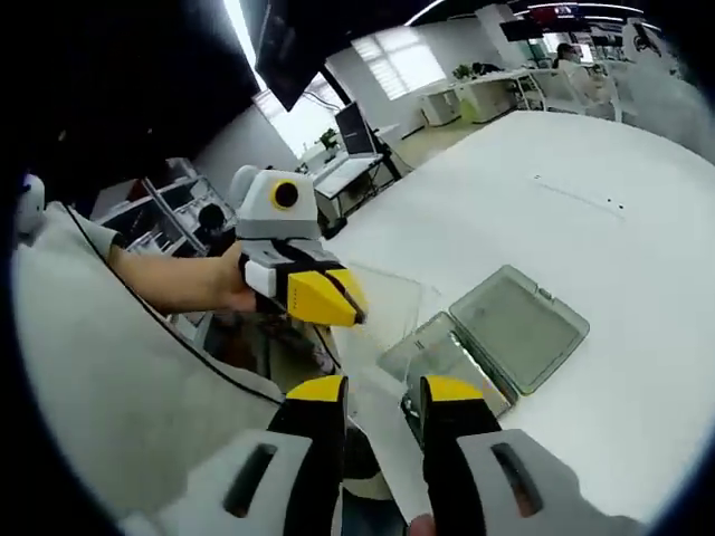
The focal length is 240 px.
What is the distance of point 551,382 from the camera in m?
0.196

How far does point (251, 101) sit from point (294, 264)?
4.741 m

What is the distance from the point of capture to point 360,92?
3565 mm

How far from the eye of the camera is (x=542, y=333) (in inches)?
9.07

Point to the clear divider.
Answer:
[380, 307]

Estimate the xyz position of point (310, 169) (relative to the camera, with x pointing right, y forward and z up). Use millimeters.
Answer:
(-802, 2591, 1236)

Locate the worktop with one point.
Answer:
[626, 235]

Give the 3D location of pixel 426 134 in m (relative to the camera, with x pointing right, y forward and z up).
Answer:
(0.996, 4.031, 2.706)

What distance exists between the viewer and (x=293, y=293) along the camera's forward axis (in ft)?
0.442

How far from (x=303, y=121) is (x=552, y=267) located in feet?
14.716

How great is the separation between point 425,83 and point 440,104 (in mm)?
668

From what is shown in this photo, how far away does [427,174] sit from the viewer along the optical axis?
76.2 cm

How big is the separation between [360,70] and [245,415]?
16.817 ft

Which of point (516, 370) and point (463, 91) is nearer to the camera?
point (516, 370)

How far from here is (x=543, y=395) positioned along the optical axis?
0.192 m

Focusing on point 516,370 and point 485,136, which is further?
point 485,136

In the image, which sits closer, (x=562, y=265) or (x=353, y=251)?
(x=562, y=265)

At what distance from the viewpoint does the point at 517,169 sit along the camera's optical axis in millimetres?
509

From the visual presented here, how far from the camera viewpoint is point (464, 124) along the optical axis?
353.3cm
